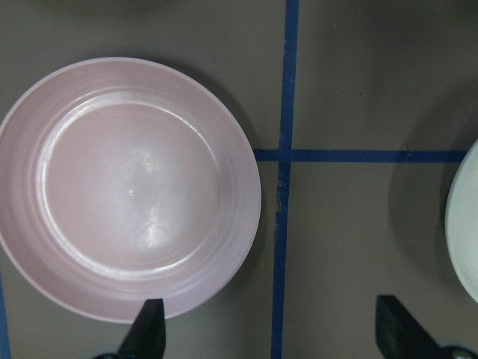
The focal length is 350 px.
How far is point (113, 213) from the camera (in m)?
0.277
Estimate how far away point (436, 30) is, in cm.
25.7
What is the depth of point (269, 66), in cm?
25.9
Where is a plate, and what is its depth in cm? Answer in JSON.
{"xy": [130, 191], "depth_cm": 27.4}
